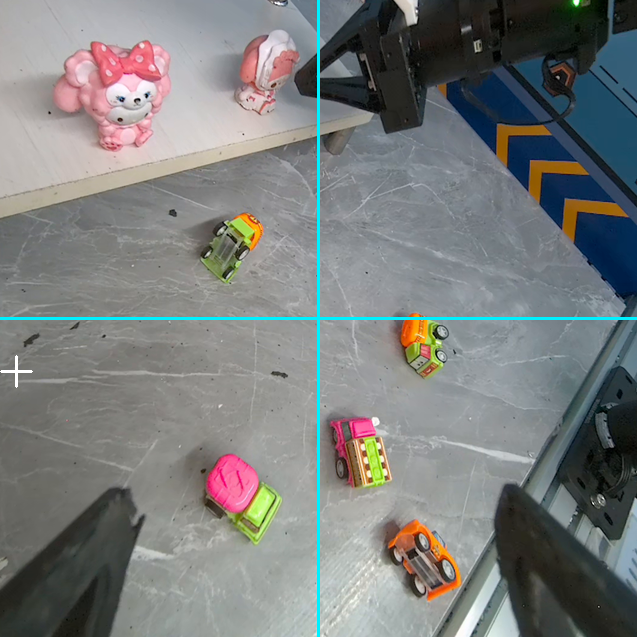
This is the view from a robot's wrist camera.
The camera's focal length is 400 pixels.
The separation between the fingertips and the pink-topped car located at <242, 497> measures 0.17 m.
